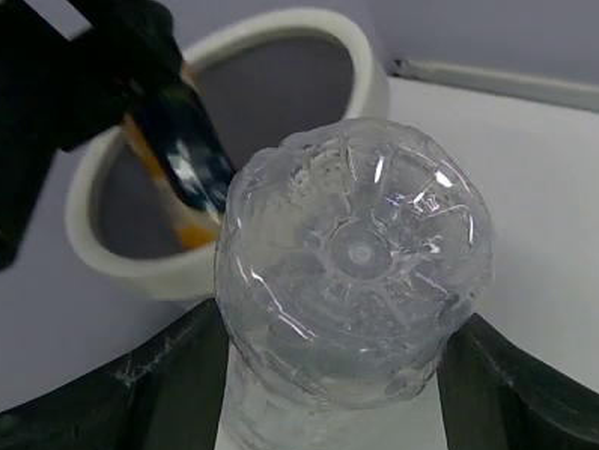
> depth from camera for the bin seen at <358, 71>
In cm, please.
~38.7 cm
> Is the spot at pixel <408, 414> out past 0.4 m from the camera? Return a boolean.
True
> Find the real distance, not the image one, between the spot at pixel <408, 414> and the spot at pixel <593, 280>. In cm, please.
~20.1 cm
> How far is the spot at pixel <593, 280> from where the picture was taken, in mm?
~499 mm
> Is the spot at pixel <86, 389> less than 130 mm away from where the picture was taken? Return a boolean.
True
